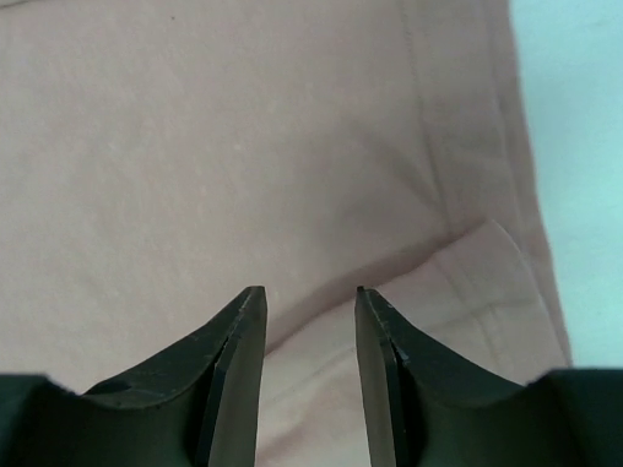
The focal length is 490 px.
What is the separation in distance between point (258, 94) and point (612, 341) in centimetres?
17.5

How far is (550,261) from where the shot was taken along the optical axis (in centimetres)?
19.0

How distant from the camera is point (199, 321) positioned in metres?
0.202

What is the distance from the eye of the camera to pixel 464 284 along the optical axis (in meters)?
0.192

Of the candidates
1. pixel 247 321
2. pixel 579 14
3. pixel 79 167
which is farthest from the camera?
pixel 79 167

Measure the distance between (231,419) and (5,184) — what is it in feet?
0.498

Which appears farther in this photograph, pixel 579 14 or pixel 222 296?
pixel 222 296

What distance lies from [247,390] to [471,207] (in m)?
0.115

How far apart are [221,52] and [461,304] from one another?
13.2cm

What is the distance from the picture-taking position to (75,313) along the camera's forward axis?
203 millimetres

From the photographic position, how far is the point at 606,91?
17.0cm

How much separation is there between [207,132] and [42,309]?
0.347ft

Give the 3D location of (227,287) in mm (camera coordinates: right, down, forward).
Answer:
(-34, 22, 197)

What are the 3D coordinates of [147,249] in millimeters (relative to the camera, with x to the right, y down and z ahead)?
(-66, 6, 193)

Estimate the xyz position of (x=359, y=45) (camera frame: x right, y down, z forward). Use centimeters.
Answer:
(1.7, -6.5, 16.7)

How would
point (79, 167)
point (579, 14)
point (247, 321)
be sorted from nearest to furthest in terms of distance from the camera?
point (247, 321) < point (579, 14) < point (79, 167)

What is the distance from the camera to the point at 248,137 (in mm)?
178

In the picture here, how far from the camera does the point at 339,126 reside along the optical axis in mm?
176

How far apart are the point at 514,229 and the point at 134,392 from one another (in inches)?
6.24

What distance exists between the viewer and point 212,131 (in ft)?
0.582

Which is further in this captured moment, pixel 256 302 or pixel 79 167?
pixel 79 167

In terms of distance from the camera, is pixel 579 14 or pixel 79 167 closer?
pixel 579 14

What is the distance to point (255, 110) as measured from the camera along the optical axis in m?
0.175
